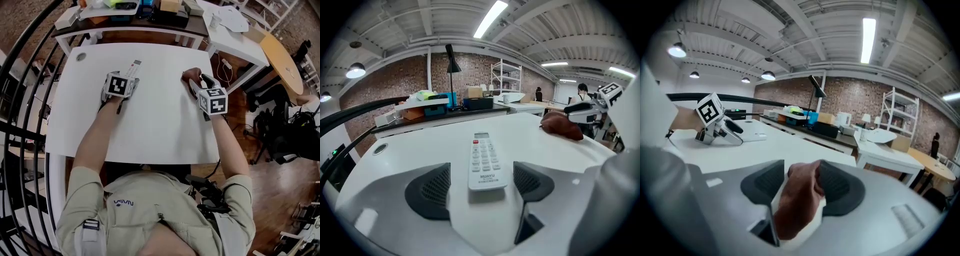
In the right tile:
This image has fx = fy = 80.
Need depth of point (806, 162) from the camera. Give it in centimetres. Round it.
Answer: Point (806, 162) sits about 22 centimetres away.
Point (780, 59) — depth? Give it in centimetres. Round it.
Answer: Roughly 261 centimetres.
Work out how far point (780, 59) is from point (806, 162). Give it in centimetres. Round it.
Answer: They're about 392 centimetres apart.
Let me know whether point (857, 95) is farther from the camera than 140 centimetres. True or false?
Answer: True.
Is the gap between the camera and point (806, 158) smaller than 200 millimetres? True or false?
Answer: False.
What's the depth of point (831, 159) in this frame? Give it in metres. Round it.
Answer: It's about 0.25 metres away.
